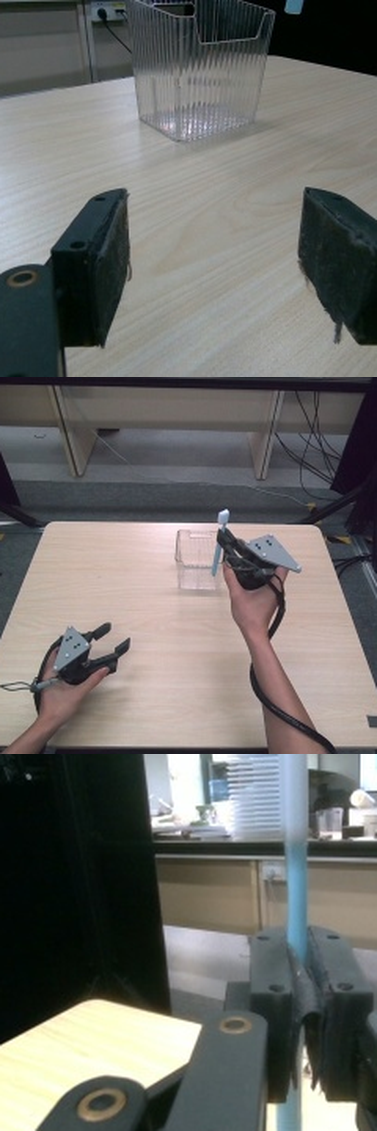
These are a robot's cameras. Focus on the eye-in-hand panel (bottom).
1. Estimate the real-world distance between point (32,824) and point (107,1067). (Unit: m)
1.12
2. point (239,849) further from lens than point (32,824)
Return a boolean.
False
3. is point (96,866) nearer to camera compared to point (63,1061)
Return a boolean.
False
4. What is the distance between the camera and point (107,1067)? (Unit: m)
0.47
